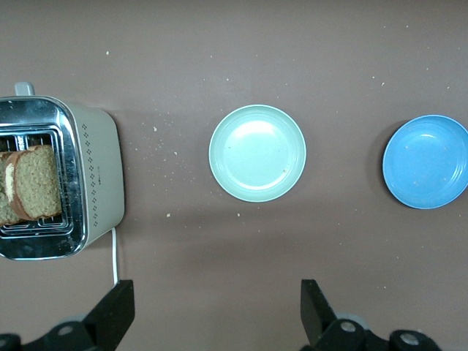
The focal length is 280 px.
Prompt: In this image, how far are the gripper's fingertips from the toaster at (x=99, y=175)?
[A] 39.3 centimetres
[B] 22.0 centimetres
Response: [A] 39.3 centimetres

